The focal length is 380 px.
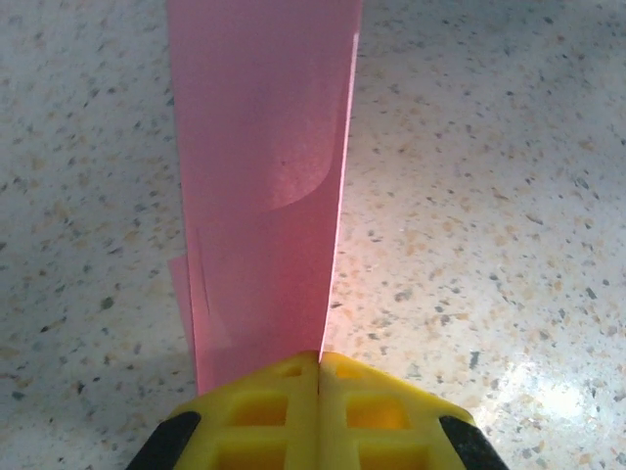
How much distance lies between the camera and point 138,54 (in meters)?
0.137

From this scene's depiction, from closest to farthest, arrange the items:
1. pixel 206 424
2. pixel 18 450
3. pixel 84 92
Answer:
pixel 206 424 → pixel 18 450 → pixel 84 92

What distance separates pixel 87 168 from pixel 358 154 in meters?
0.090

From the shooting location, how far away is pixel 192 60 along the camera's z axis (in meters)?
0.138

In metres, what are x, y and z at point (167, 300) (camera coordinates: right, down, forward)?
(-0.043, 0.019, 0.112)

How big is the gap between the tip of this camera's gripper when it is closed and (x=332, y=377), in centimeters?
1.7

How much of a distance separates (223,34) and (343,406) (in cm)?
13.5

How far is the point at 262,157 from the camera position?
0.423 feet

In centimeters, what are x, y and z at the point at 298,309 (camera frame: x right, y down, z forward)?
(-0.4, 2.3, 11.6)

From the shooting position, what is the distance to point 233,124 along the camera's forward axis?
5.18 inches

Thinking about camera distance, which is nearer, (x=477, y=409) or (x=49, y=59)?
(x=477, y=409)

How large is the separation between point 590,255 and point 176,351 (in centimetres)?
14.0

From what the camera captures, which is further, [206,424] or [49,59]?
[49,59]

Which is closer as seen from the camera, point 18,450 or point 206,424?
point 206,424

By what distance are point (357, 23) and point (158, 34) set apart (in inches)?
3.03

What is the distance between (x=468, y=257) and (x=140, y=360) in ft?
0.347

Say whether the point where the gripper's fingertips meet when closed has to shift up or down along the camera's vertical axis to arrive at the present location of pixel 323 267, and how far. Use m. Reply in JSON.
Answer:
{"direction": "up", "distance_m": 0.024}

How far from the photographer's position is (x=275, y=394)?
0.072 meters

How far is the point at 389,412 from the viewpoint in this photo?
0.236 ft

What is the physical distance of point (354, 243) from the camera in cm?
12.4

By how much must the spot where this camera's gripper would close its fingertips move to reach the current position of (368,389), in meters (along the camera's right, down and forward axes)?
(0.009, -0.005, -0.021)

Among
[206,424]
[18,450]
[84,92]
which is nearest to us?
[206,424]

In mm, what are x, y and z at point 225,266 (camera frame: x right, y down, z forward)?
(-27, 10, 117)

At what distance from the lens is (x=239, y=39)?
0.142 m

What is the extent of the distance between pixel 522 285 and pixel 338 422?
0.301 ft

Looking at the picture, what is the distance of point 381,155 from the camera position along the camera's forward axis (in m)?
0.135

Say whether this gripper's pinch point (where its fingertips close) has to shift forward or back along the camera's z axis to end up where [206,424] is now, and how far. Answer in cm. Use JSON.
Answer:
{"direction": "back", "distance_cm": 3.1}
